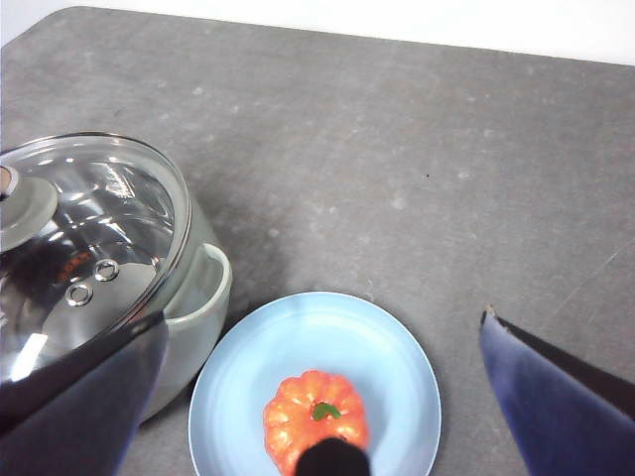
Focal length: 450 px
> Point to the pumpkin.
(x=315, y=422)
